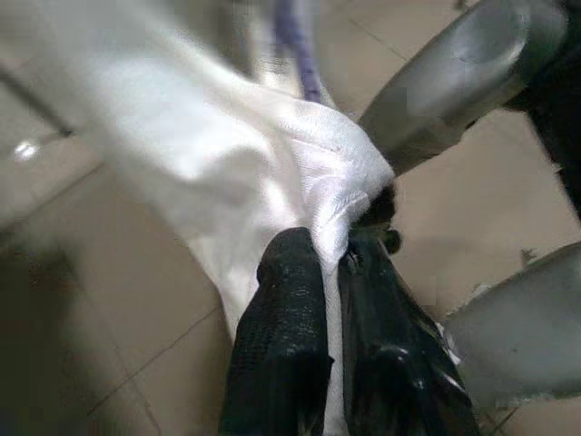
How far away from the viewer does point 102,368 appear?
0.865 metres

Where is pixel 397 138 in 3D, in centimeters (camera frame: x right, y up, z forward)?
(11.6, 9.1, 39.6)

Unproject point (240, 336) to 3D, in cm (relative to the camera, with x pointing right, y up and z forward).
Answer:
(-0.9, -2.1, 6.6)

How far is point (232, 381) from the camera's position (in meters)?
0.060

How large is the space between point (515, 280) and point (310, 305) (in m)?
0.289

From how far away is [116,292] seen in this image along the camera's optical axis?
0.904 m

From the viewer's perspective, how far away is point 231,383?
0.197ft

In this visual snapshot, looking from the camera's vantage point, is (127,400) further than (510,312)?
Yes

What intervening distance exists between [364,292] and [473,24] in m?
0.340

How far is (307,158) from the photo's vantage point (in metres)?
0.093

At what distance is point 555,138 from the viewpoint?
30.3 cm

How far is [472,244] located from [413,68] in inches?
25.93

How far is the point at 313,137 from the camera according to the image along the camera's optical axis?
9.3cm

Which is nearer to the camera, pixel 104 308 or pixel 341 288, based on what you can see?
pixel 341 288

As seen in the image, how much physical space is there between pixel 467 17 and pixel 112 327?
0.928m

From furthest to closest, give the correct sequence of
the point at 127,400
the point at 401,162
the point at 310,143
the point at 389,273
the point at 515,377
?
the point at 127,400, the point at 401,162, the point at 515,377, the point at 310,143, the point at 389,273

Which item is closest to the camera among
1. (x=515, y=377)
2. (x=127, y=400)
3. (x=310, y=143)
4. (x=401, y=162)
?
(x=310, y=143)

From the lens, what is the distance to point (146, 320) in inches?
34.75

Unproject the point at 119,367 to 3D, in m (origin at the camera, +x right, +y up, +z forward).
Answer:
(-0.407, -0.343, 0.862)

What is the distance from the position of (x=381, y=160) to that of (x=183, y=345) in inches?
34.42

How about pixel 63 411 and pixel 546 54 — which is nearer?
pixel 546 54

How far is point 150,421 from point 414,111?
0.853 meters

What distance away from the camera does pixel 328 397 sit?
7.1 centimetres
